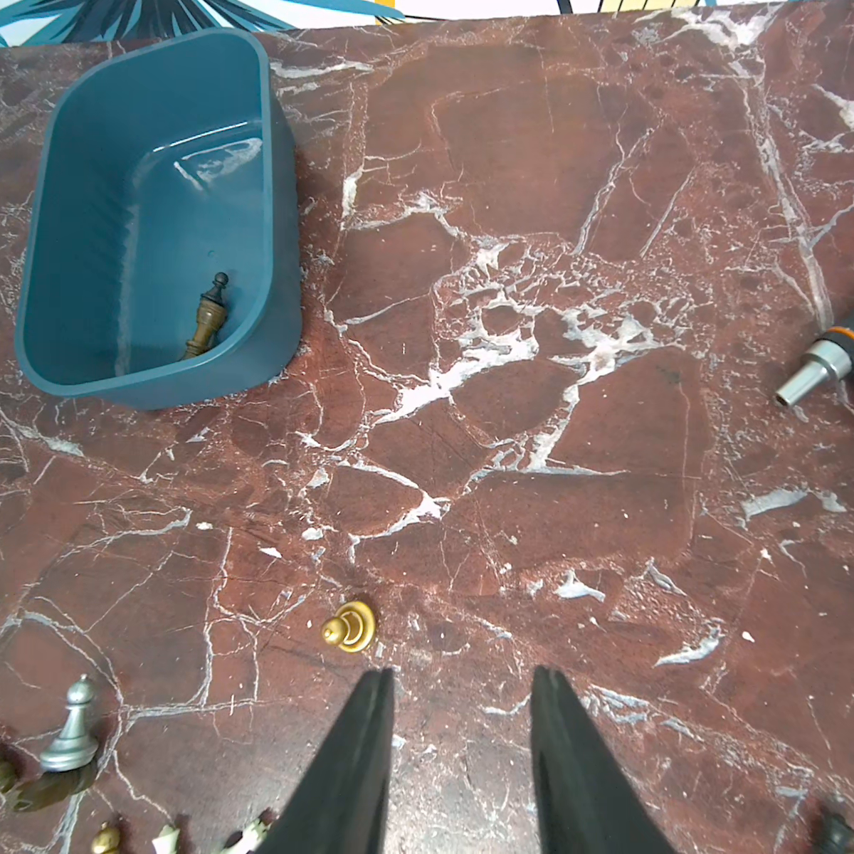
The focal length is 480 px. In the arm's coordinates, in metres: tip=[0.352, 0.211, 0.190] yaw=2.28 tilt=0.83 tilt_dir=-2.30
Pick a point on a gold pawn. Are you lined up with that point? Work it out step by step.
Gold pawn: pixel (350, 627)
Going straight down, the gripper lands at: (508, 644)
Error right in the picture: about -0.086 m
Error up in the picture: about 0.008 m
Picture right, in the arm's axes = (cos(yaw), sin(yaw)) = (cos(2.28), sin(2.28)) = (-0.651, 0.759)
Picture up, in the arm's axes = (-sin(yaw), cos(yaw)) = (-0.759, -0.651)
Move = error right * picture right + error up * picture up = -0.086 * (-0.651, 0.759) + 0.008 * (-0.759, -0.651) = (0.050, -0.070) m
New position = tip + move = (0.352, 0.211) + (0.050, -0.070) = (0.402, 0.141) m
Length of the move = sqrt(0.050^2 + (-0.070)^2) = 0.086 m
Lined up (within 0.02 m)? 0.086 >= 0.02, so no
